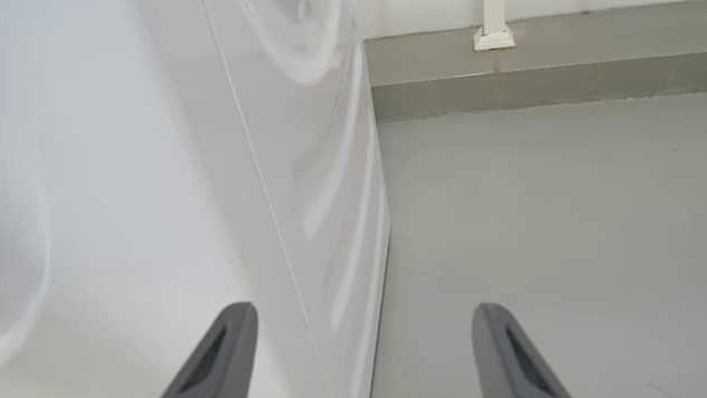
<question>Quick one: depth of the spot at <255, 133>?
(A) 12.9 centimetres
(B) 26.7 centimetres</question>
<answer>(B) 26.7 centimetres</answer>
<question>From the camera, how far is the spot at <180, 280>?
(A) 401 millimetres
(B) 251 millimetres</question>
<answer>(B) 251 millimetres</answer>
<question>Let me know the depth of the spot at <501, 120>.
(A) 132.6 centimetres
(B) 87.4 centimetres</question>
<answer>(B) 87.4 centimetres</answer>
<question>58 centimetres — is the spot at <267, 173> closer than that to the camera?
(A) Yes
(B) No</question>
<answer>(A) Yes</answer>
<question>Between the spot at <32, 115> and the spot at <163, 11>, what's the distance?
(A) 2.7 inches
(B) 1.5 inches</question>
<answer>(A) 2.7 inches</answer>
